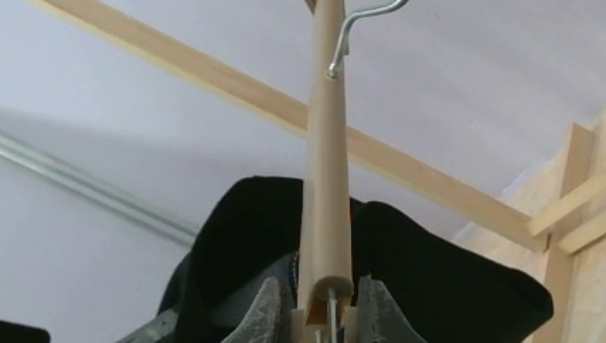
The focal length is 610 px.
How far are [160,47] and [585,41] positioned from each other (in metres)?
0.367

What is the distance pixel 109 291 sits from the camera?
36.50 inches

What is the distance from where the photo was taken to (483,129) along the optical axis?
0.655m

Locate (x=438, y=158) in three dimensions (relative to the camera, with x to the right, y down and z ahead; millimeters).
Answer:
(160, -15, 710)

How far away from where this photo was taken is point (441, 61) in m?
0.613

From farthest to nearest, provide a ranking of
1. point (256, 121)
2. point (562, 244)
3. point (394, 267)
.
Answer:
1. point (256, 121)
2. point (562, 244)
3. point (394, 267)

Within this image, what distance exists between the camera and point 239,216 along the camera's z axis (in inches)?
9.78

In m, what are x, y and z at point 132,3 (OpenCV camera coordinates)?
(-0.187, -0.185, 0.706)

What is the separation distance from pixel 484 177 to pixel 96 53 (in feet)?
1.623

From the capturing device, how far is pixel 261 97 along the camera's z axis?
48.0 centimetres

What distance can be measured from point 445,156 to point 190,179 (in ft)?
1.271

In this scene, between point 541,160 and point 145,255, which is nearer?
point 541,160

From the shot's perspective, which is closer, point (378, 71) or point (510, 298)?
point (510, 298)

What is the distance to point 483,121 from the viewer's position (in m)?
0.647

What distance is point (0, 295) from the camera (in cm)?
88.2

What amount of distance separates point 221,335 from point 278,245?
0.139ft

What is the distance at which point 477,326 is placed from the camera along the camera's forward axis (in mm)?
247

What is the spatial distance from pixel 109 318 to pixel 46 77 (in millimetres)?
348

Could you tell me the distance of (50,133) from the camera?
3.081 feet

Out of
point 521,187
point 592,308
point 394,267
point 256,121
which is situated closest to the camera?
point 394,267

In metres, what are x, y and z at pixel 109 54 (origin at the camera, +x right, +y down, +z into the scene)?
(-0.234, -0.141, 0.776)

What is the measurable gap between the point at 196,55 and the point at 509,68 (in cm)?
30.0

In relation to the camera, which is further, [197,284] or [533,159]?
[533,159]
